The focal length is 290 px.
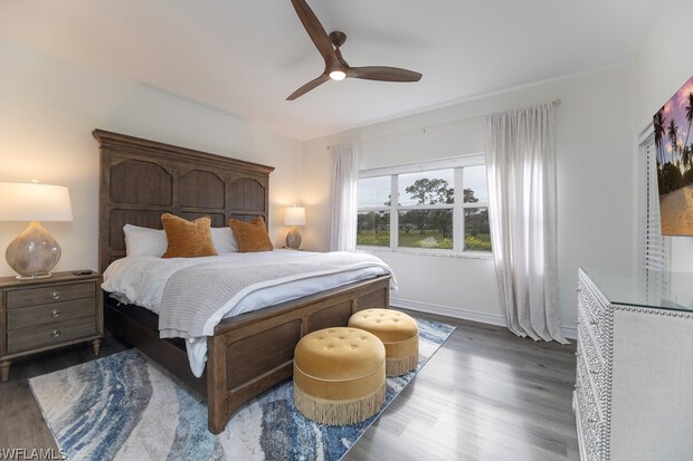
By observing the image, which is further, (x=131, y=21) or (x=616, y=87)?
(x=616, y=87)

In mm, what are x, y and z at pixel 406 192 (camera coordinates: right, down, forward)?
(852, -543, 4115)

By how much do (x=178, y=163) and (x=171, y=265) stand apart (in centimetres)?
167

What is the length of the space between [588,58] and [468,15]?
4.58 feet

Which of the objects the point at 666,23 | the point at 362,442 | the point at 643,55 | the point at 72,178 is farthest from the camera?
the point at 72,178

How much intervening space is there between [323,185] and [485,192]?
244cm

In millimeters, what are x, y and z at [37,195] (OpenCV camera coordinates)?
(-2376, -268, 2242)

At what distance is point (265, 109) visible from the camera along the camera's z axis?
3.78m

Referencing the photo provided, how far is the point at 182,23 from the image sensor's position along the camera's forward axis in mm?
2168

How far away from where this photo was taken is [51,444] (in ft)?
4.89

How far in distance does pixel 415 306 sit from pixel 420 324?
23.4 inches

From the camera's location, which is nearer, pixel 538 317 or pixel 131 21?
pixel 131 21

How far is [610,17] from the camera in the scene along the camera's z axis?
2.06 meters

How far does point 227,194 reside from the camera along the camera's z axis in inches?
153

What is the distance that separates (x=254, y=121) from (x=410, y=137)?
7.41 ft

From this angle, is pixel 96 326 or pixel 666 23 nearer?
pixel 666 23

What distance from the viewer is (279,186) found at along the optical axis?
187 inches

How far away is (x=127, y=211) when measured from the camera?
9.98 feet

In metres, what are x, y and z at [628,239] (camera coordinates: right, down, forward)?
(2.57, 0.08, 2.63)

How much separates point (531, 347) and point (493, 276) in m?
0.85

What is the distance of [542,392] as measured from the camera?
78.4 inches

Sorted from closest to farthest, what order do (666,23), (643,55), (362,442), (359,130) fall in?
(362,442), (666,23), (643,55), (359,130)

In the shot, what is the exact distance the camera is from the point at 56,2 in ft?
6.53
